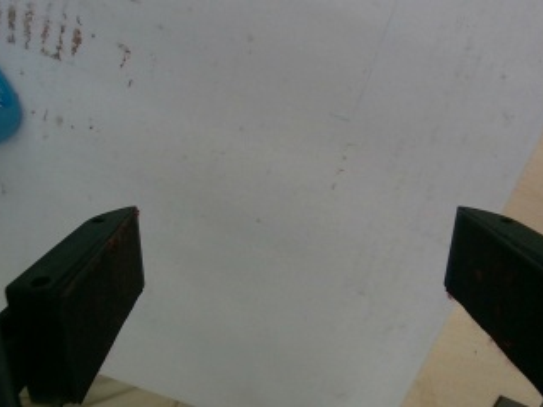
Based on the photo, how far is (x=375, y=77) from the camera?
0.793 feet

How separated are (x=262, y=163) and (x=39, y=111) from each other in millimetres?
158

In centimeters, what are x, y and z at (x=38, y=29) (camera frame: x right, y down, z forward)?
(-15.4, -11.5, 23.7)

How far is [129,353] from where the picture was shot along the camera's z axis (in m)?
0.29

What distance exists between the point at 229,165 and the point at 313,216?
0.07 meters

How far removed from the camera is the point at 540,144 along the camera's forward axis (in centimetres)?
26.2

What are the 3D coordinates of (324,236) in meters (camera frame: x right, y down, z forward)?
(0.038, 0.024, 0.264)

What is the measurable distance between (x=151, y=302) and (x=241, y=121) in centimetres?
15.2

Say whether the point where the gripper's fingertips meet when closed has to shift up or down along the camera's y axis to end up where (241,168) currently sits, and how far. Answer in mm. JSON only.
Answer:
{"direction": "up", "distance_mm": 31}

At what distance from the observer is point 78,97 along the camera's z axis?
246 mm

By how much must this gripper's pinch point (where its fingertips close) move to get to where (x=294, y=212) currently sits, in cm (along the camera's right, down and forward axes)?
(1.1, 0.0, 14.8)

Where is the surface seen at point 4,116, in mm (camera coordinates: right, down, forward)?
(-175, -57, 233)

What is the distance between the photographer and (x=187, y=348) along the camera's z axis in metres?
0.28

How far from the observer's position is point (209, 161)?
0.25 m

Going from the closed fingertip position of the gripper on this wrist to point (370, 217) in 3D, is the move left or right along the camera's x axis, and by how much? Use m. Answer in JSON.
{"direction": "right", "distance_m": 0.064}

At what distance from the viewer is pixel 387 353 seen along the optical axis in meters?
0.28

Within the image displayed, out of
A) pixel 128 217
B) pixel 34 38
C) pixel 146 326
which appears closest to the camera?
pixel 128 217

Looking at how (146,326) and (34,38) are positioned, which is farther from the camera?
(146,326)

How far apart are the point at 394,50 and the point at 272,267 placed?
0.550 ft

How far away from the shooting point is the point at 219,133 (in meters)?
0.25

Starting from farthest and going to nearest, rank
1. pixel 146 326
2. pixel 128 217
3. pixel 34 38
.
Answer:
pixel 146 326
pixel 34 38
pixel 128 217

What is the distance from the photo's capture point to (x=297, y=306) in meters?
0.28

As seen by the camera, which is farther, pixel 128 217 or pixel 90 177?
pixel 90 177

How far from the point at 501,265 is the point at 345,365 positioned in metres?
0.24

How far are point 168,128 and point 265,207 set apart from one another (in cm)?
8.6

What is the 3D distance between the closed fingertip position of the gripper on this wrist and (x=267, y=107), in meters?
0.15

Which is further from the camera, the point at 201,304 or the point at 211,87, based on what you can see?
the point at 201,304
